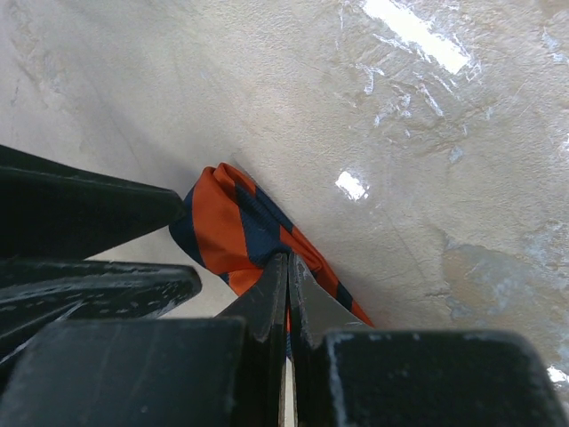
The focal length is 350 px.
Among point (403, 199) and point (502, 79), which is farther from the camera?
point (403, 199)

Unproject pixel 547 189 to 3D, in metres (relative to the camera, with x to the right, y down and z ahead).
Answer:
(0.080, -0.009, 0.109)

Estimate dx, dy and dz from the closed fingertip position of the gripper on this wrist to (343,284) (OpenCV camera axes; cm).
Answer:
(2.4, 1.0, 0.1)

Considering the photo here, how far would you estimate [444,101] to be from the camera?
11.9 centimetres

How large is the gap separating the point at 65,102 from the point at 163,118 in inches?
3.73

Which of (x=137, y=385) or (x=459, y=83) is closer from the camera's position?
(x=137, y=385)

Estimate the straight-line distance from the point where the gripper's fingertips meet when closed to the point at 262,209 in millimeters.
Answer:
25

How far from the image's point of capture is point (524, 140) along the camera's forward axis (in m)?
0.109

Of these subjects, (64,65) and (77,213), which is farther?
(64,65)

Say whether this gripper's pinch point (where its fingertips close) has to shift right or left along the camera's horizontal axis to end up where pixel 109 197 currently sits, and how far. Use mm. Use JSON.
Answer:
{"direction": "left", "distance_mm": 68}

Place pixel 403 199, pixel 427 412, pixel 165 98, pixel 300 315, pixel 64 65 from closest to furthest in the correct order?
pixel 427 412, pixel 300 315, pixel 403 199, pixel 165 98, pixel 64 65

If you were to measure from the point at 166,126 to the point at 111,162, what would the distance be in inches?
2.18

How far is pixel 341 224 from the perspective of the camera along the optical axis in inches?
5.74

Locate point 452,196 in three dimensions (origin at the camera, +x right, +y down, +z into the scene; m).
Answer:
(0.057, -0.008, 0.123)

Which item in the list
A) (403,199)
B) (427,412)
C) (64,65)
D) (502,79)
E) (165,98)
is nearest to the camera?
(427,412)

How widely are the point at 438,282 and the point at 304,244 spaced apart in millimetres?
56

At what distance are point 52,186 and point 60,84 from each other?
149 mm

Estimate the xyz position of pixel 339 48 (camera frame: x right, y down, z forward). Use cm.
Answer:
(1.8, -6.5, 13.3)

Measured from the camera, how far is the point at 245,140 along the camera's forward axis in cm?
16.3

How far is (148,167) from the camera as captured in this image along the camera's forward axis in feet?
0.653

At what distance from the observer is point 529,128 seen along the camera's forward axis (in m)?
0.108

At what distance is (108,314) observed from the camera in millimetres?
116

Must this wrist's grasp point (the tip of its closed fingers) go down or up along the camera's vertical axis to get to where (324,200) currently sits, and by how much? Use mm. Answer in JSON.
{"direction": "up", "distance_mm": 26}

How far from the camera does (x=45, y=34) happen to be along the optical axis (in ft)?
0.743

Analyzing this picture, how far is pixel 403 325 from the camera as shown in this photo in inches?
5.52

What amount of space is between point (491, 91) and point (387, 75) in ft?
0.114

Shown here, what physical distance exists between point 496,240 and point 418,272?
0.029 m
